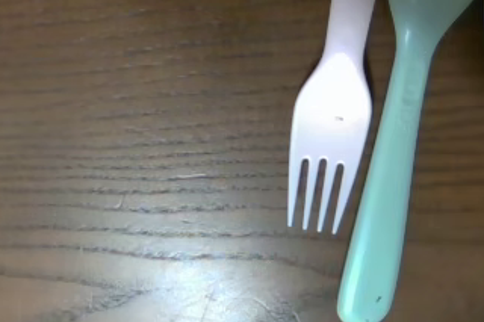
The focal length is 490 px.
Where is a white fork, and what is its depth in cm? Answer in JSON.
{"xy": [335, 105], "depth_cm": 16.0}
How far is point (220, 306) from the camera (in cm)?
20.1
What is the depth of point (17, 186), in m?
0.190
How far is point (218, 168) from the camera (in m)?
0.179
